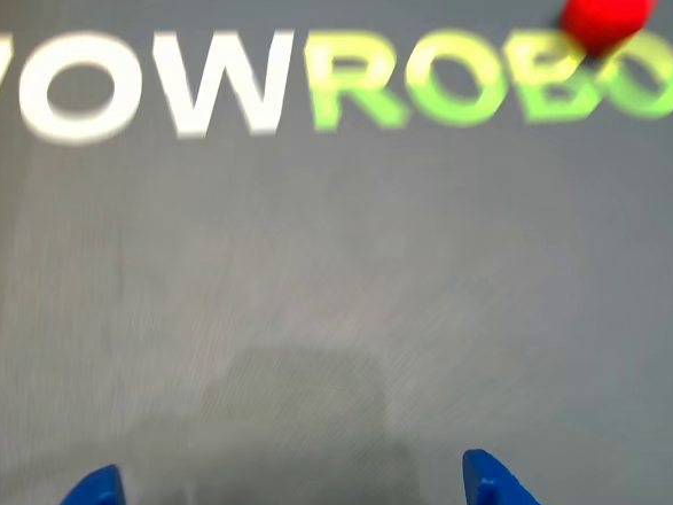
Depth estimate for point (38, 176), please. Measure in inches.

7.7 inches.

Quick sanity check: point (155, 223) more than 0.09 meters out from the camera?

Yes.

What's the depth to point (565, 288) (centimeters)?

20.1 centimeters.

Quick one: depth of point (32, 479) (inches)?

5.9 inches.

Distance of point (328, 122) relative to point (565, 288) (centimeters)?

15.3 centimeters.

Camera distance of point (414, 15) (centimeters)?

25.9 centimeters.

